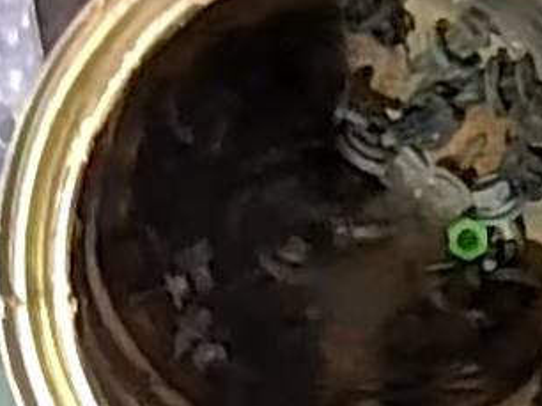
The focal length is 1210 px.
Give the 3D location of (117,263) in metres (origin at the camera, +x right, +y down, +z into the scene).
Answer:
(-0.049, 0.019, 0.387)

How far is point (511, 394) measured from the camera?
1.251ft

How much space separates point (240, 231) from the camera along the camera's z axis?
15.09 inches

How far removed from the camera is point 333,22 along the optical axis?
37.5 centimetres

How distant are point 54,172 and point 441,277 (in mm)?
178

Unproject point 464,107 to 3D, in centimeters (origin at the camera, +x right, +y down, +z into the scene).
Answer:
(6.2, -3.0, 38.4)

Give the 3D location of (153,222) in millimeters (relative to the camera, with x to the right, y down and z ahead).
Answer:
(-36, 6, 376)

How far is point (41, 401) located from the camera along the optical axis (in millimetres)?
249

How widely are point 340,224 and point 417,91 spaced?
49 mm

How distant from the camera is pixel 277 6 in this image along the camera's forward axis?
37.2cm

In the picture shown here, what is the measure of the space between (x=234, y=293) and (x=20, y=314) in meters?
0.143

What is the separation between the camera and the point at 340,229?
0.380 m

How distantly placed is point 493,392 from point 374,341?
1.66 inches

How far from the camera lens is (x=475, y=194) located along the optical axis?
0.382 m

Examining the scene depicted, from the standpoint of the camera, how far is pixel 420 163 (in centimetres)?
39.1

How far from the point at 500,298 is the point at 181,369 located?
10.4cm

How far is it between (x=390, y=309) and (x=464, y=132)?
0.062 m

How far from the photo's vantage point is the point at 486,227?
0.383 m
